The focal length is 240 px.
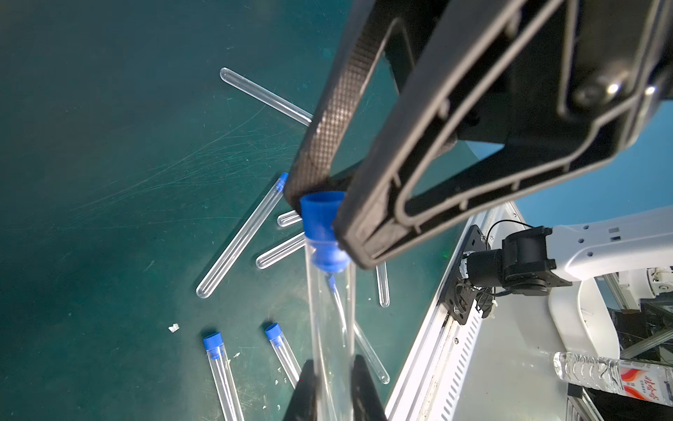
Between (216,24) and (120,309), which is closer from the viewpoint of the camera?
(120,309)

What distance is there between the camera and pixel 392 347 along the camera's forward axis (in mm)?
335

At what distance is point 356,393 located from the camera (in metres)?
0.07

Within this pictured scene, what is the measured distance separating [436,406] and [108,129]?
1.693 ft

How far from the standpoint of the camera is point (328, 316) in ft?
0.26

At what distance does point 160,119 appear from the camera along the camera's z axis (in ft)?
0.77

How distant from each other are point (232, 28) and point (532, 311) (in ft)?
2.59

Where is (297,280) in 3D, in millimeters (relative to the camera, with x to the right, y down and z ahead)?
(-42, 66, 279)

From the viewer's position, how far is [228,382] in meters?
0.23

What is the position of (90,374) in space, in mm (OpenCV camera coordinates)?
(-187, 110, 180)

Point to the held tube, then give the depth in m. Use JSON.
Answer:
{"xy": [327, 321], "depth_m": 0.080}

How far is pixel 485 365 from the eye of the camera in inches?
17.21

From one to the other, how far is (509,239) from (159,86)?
50.3cm

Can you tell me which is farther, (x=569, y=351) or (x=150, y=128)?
(x=569, y=351)

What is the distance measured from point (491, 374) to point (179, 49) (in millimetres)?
667

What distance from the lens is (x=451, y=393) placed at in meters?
0.38

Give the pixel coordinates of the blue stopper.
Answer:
(323,219)

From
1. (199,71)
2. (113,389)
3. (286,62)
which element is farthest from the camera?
(286,62)

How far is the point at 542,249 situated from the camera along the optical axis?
0.34 meters
